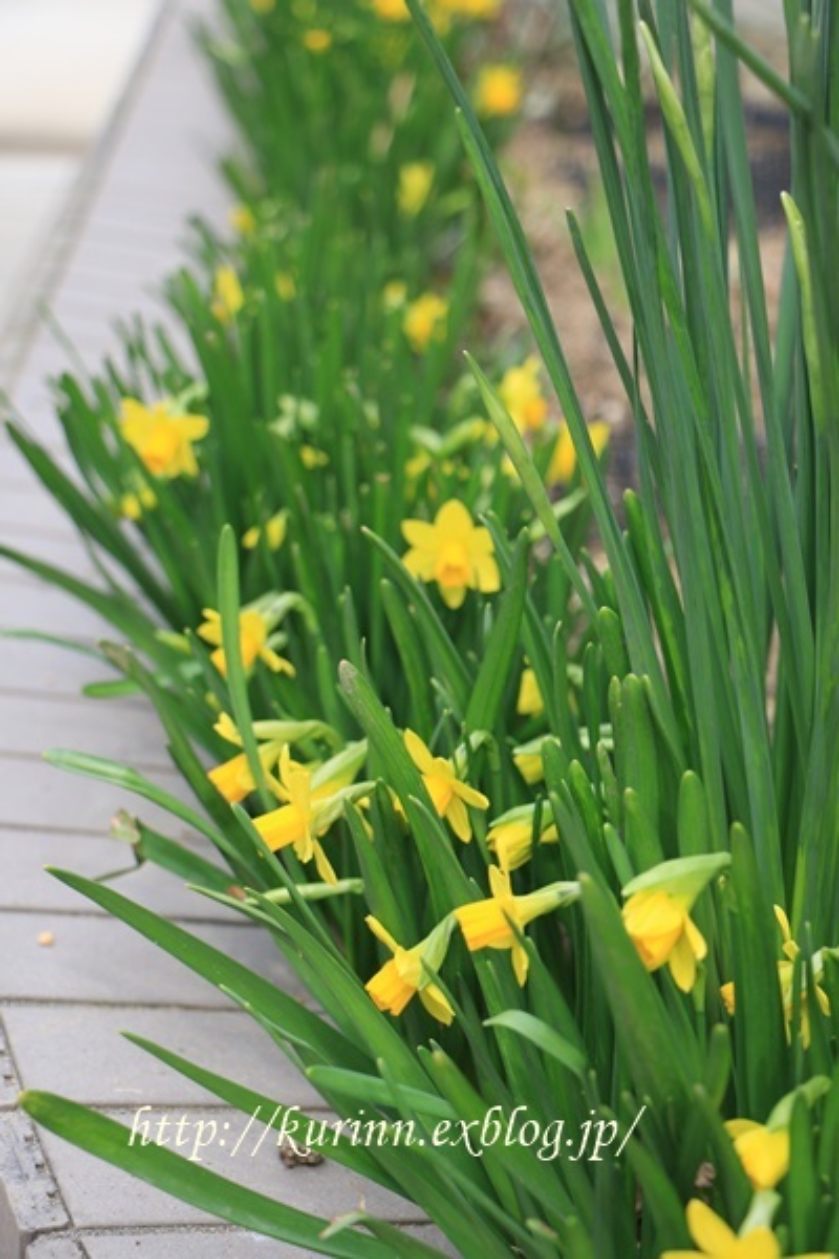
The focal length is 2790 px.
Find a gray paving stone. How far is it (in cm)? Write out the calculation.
Pixel: (242, 1167)
Endpoints: (53, 1167), (414, 1209)
Size in pixels = √((414 - 53)² + (1209 - 1167)²) = 363 px
True size ≈ 15.0 cm
Depth = focal length × true size / size in pixels = 2790 × 15.0 / 363 = 115.3 cm
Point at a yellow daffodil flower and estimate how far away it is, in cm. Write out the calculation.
Pixel: (787, 983)
Endpoints: (777, 905), (806, 1048)
Size in pixels = √((806 - 777)² + (1048 - 905)²) = 146 px
True size ≈ 5.5 cm
Depth = focal length × true size / size in pixels = 2790 × 5.5 / 146 = 105.1 cm
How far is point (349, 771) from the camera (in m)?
1.18
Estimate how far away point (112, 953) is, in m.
1.30
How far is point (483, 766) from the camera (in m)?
1.18
